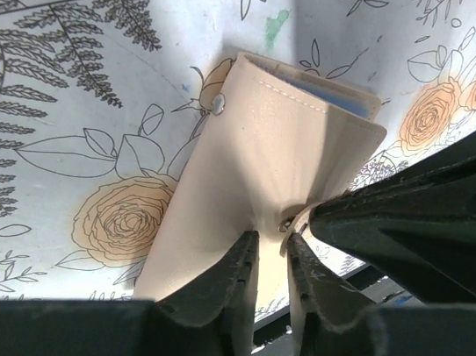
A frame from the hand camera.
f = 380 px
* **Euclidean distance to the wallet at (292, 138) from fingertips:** 44 mm.
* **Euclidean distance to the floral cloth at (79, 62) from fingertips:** 89 mm.
